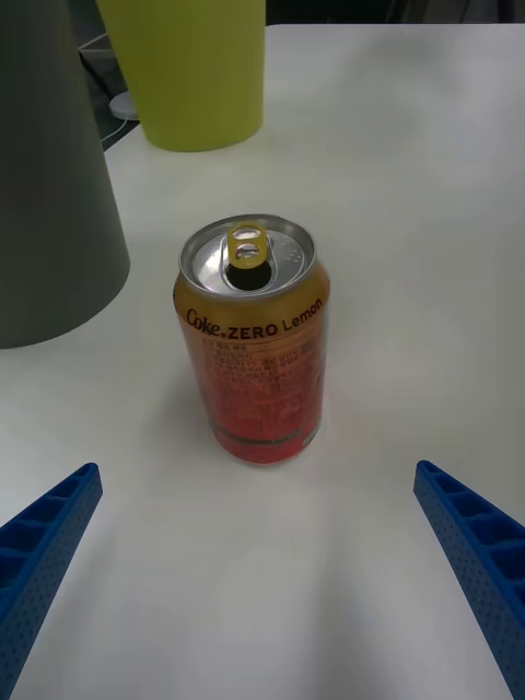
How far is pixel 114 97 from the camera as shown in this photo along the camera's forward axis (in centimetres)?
304.3

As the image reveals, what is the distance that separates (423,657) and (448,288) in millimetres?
249

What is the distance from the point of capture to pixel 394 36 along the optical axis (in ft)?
2.57

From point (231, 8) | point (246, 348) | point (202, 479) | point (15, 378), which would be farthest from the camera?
point (231, 8)

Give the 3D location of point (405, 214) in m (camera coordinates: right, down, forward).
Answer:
(0.137, -0.130, 0.405)

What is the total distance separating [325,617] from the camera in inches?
7.77

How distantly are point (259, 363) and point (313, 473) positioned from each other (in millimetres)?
100

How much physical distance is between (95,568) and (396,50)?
2.833 ft

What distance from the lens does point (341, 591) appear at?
0.670ft

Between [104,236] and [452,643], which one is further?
[104,236]

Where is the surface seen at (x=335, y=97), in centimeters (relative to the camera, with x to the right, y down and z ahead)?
(10.6, -36.4, 61.0)

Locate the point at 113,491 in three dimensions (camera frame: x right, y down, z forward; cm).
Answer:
(-8.4, 8.0, 24.5)

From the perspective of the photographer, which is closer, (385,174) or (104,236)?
(104,236)

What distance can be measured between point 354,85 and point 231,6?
271 mm

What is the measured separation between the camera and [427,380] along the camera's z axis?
0.921 ft

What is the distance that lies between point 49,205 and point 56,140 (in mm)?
39

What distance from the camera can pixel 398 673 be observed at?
7.18 inches

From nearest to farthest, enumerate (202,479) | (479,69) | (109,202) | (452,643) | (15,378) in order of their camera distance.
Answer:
(452,643)
(202,479)
(15,378)
(109,202)
(479,69)

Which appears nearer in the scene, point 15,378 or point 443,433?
point 443,433

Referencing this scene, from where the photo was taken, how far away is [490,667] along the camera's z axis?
18.2 centimetres

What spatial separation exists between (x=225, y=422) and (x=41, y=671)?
0.14m

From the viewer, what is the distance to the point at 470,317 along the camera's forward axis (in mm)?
314

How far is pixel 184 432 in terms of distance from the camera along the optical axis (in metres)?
0.27
